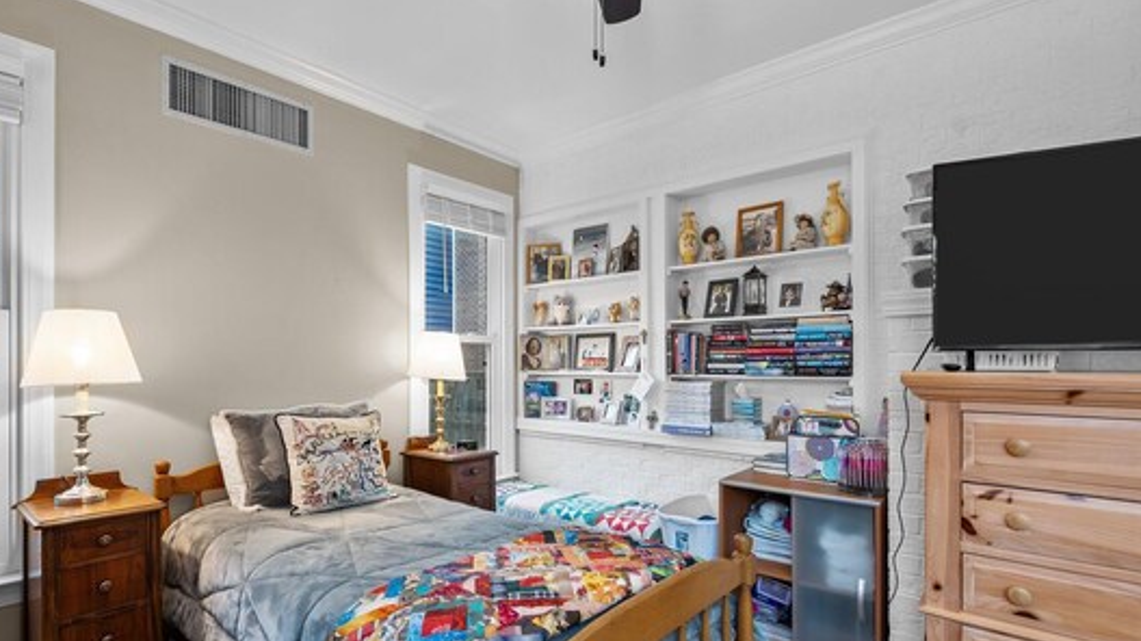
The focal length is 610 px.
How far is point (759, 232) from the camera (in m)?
3.31
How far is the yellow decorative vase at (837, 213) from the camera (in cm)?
294.7
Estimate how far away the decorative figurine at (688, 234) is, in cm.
350.6
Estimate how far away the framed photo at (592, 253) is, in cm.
407.6
